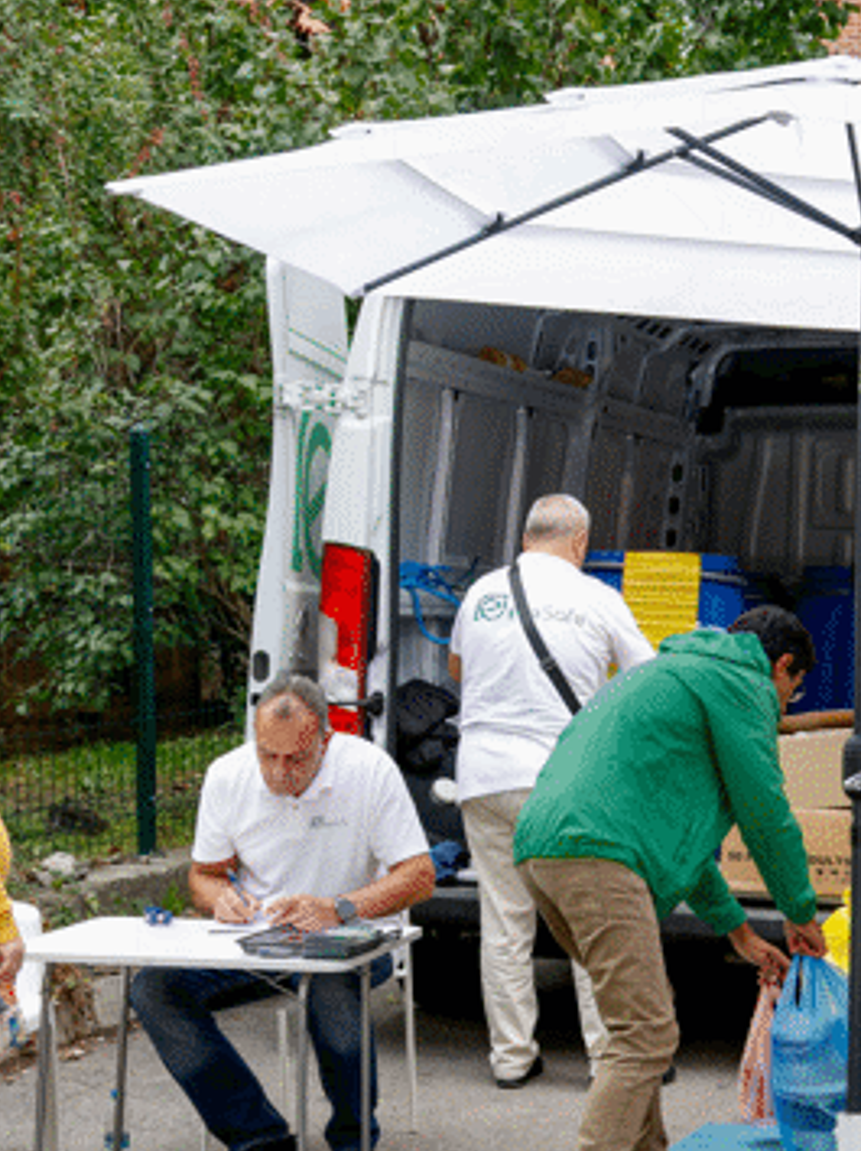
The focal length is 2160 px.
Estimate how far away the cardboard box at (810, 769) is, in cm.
705.9
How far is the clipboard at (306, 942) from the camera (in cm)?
498.4
